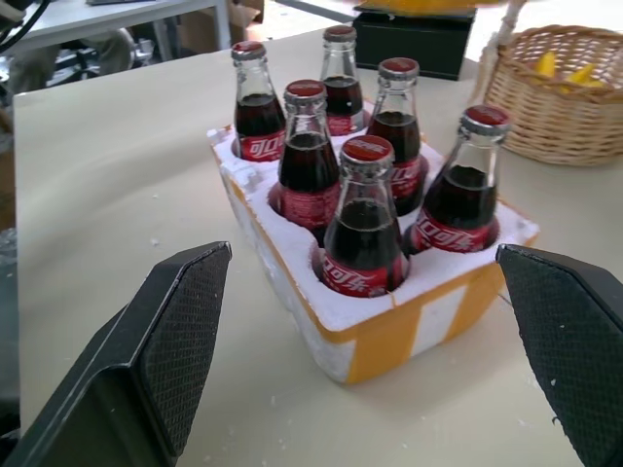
**Question:** Tell me the distance from the camera to the point at column 138, row 294. (Unit: metres)
**Answer:** I'd estimate 0.069 m.

**Question:** Of the point at column 414, row 444 and the wicker basket seen at column 564, row 88, which is a longer way from the camera?
**Answer:** The wicker basket seen at column 564, row 88, by depth.

**Question:** The point at column 600, row 429 — depth, in metres?
**Answer:** I'd estimate 0.066 m.

**Question:** Which is nearer to us in this shot, the point at column 321, row 160 or the point at column 230, row 166?
**Answer:** The nearer one is the point at column 321, row 160.

